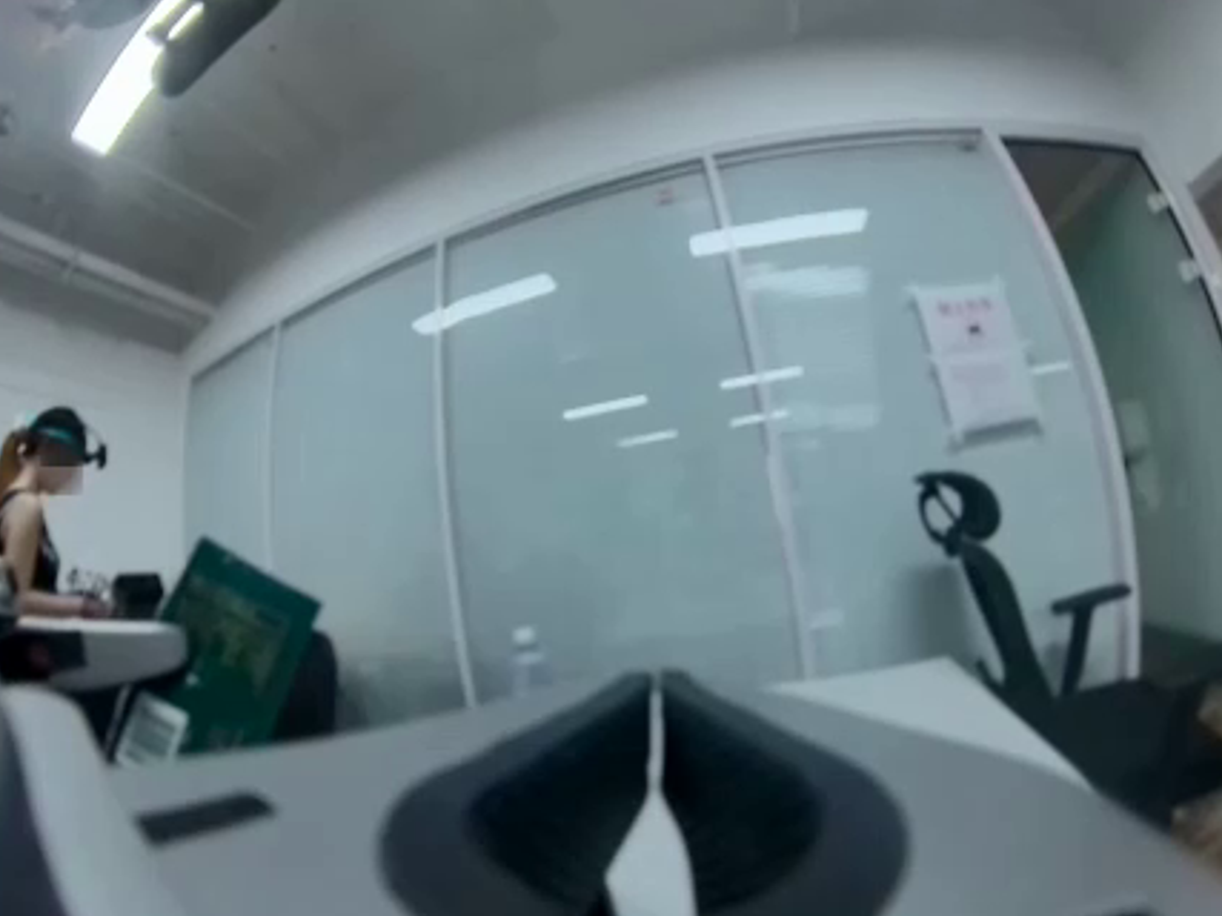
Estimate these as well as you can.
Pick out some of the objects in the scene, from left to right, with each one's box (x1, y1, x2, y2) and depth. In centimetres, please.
black office chair: [269, 630, 346, 744]; 58.8 cm
clear plastic bottle: [512, 627, 549, 696]; 68.5 cm
white paper sign: [913, 281, 1042, 441]; 108.0 cm

